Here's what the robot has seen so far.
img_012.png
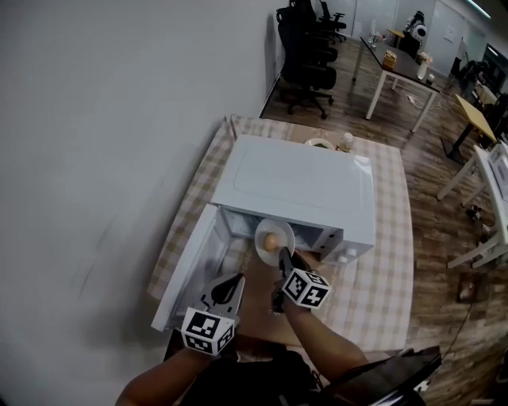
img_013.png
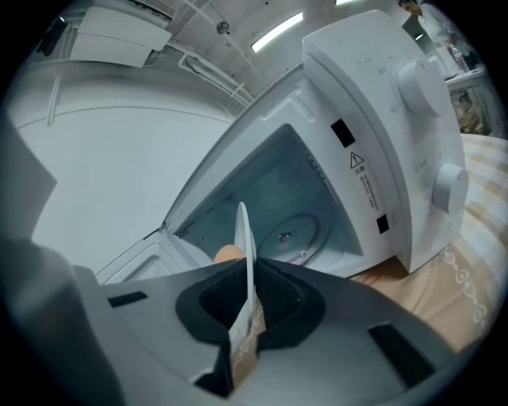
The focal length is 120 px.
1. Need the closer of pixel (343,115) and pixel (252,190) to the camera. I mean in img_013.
That's pixel (343,115).
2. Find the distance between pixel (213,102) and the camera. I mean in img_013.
Depth: 197.6 cm.
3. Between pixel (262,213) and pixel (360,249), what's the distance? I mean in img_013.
Roughly 32.1 cm in a straight line.
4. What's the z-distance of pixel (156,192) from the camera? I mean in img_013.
I'd estimate 54.2 cm.
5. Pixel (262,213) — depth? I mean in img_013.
It's roughly 41.4 cm from the lens.
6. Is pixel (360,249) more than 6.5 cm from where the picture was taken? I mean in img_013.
yes
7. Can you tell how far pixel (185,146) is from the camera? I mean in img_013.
About 87.3 cm from the camera.
